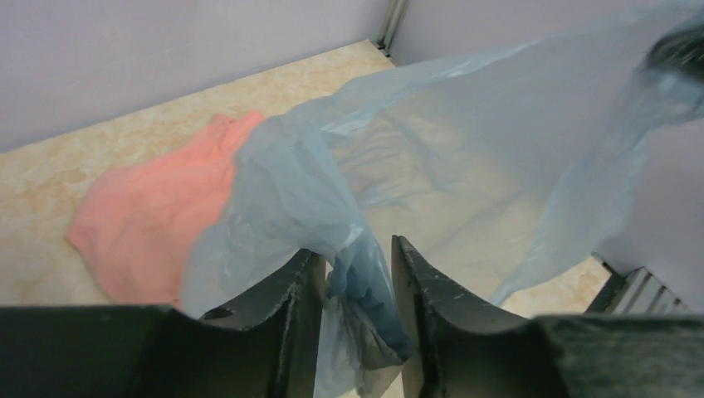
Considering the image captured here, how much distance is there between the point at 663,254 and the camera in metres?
0.630

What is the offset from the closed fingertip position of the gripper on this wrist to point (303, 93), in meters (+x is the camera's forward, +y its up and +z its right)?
(0.549, 0.226, -0.106)

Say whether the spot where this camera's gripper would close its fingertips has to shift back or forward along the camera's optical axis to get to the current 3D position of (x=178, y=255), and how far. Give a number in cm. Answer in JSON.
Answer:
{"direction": "forward", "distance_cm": 30.4}

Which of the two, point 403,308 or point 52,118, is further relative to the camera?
point 52,118

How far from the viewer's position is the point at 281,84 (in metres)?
0.695

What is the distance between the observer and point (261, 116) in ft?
2.031

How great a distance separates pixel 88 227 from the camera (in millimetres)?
457

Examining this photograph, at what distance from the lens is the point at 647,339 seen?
0.034 m

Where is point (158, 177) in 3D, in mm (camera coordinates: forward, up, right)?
(505, 31, -282)

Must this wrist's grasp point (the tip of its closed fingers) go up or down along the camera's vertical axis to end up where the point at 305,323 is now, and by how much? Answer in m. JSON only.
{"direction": "down", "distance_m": 0.018}

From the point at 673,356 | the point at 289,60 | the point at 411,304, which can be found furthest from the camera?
the point at 289,60

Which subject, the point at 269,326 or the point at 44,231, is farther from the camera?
the point at 44,231

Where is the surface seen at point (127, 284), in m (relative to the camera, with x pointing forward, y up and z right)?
(0.422, -0.102, -0.274)

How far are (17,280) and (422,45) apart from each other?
0.821 m

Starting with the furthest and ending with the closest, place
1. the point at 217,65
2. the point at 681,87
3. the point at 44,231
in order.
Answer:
the point at 217,65
the point at 44,231
the point at 681,87

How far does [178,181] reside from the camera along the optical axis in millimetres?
509

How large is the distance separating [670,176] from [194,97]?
805mm

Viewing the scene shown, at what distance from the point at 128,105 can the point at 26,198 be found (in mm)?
195

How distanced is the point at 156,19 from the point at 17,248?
351 mm

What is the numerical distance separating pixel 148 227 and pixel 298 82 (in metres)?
0.394

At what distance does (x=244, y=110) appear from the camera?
0.639 metres

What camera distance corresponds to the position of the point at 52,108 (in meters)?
0.502

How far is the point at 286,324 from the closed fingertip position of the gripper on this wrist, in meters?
0.070

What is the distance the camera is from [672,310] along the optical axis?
62.8 centimetres

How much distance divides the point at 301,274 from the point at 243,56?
0.649 m

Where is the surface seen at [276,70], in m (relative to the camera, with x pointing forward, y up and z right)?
(0.714, 0.258, -0.163)

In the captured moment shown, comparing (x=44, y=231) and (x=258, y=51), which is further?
(x=258, y=51)
